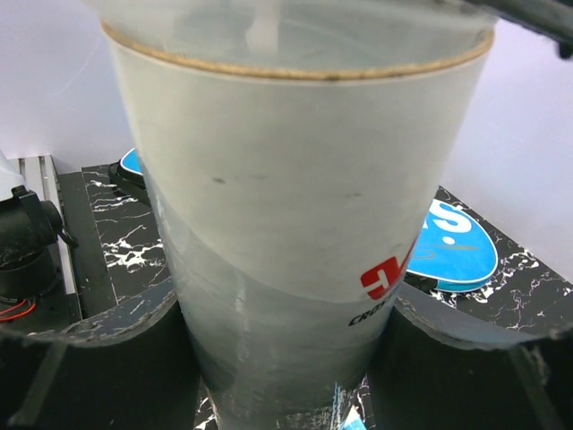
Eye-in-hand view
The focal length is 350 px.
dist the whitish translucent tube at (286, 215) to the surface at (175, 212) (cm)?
Close to 2.1 centimeters.
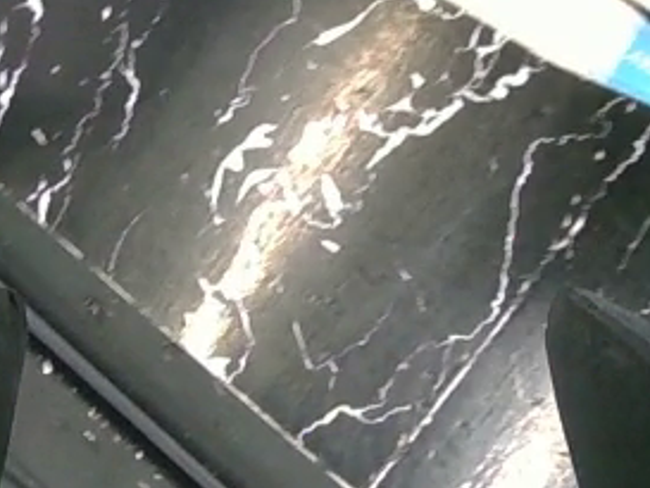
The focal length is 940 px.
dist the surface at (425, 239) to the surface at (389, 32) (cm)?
Close to 6.9 centimeters.
